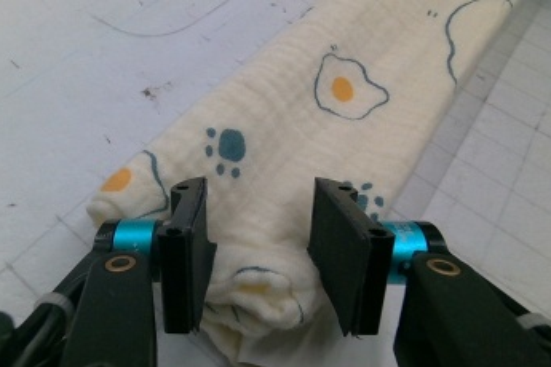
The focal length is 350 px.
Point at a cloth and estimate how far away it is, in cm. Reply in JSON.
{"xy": [329, 109], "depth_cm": 11.5}
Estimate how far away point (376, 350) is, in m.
0.100
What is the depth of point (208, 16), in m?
0.168
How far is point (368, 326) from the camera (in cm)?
7.0
